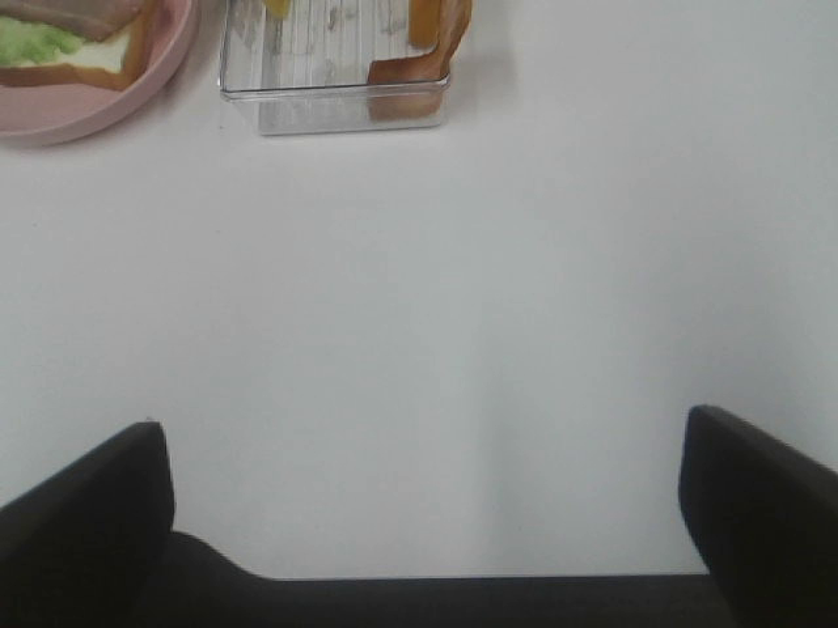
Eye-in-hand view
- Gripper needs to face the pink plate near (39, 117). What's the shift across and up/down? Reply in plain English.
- 23.5cm to the left and 2.5cm up should do it.
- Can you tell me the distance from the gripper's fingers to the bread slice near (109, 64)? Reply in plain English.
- 38.9cm.
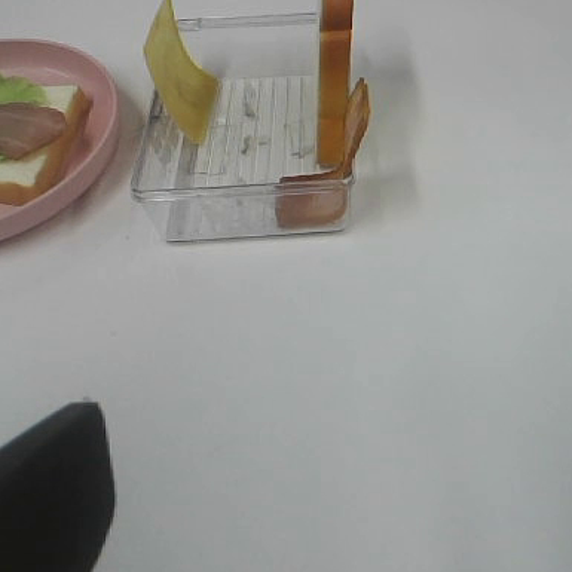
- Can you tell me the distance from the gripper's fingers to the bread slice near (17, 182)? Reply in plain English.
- 44.0cm.
